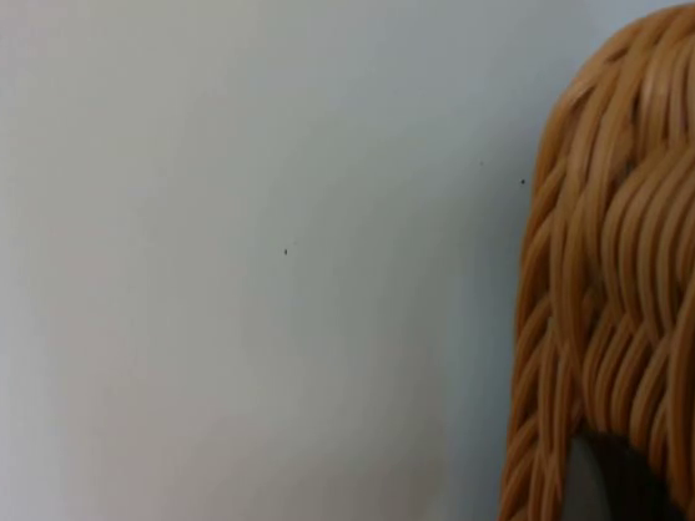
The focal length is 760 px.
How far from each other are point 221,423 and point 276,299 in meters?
0.038

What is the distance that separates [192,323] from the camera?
20.3 cm

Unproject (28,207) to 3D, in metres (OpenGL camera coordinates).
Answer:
(-0.070, 0.012, -0.171)

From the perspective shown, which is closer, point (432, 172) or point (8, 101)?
point (8, 101)

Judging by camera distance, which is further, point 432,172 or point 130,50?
point 432,172

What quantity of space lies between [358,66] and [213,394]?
0.099m

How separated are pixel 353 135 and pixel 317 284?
1.76 inches

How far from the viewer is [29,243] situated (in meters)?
0.173

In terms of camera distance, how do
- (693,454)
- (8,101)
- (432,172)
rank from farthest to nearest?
(432,172) → (8,101) → (693,454)

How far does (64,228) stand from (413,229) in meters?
0.108

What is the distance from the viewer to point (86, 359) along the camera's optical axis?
0.188 m

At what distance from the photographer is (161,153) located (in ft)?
0.612

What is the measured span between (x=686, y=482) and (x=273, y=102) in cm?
13.7

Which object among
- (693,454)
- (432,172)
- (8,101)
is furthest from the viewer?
(432,172)

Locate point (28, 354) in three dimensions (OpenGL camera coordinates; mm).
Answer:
(-73, -22, -179)

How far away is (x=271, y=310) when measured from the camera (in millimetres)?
217

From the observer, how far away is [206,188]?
0.643ft

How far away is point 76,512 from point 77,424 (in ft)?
0.079

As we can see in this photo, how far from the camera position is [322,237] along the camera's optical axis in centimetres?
22.2

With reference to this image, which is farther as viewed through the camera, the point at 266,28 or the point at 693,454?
the point at 266,28

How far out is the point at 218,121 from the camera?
194 millimetres

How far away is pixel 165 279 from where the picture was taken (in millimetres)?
195

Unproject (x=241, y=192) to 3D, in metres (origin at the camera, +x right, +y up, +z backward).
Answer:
(-0.028, 0.018, -0.202)
